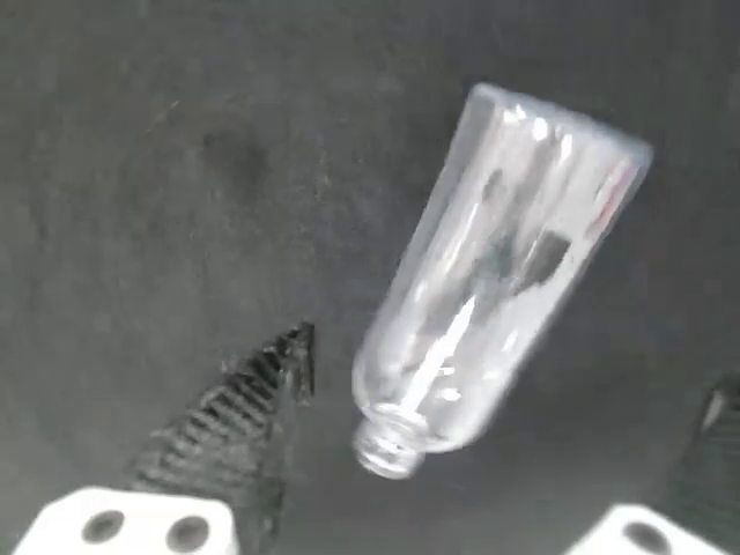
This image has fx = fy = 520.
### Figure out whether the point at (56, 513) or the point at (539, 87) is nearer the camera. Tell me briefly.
Should be the point at (56, 513).

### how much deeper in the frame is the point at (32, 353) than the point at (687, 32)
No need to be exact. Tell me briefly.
Approximately 0.05 m.

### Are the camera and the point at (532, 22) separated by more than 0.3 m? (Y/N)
N.

